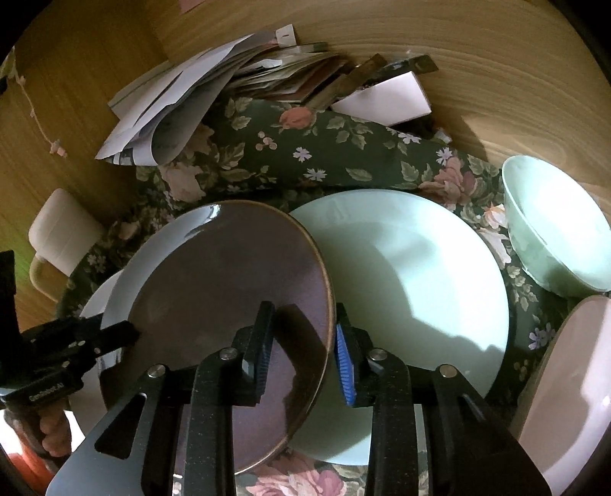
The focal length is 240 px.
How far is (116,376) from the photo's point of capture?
0.128 metres

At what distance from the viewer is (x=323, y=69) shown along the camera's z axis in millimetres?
148

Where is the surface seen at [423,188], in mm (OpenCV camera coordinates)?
(95, -49, 159)

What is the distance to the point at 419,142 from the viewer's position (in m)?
0.136

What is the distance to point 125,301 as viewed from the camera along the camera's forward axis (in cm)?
16.8

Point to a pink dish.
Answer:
(565, 389)

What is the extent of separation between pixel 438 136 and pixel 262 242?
161 mm

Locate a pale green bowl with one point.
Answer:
[558, 233]

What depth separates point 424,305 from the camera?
0.132 metres

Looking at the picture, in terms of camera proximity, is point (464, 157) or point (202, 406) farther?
point (464, 157)

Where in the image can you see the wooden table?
(497,76)

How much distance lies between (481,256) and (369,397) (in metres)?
0.121

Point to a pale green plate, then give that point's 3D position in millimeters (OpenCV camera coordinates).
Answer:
(412, 275), at (76, 15, 145)

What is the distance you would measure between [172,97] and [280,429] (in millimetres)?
192

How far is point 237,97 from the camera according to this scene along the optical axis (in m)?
0.133

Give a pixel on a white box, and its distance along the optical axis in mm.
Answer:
(386, 99), 132 mm

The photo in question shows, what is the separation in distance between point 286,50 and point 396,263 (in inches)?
7.82

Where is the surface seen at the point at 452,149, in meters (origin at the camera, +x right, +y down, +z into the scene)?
(0.113, -0.077, 0.136)

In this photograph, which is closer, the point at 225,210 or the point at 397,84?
the point at 397,84

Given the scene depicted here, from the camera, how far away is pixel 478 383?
8.9 cm

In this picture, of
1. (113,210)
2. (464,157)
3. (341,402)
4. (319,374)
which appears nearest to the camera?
(319,374)

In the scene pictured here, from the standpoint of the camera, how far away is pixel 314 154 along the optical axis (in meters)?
0.149
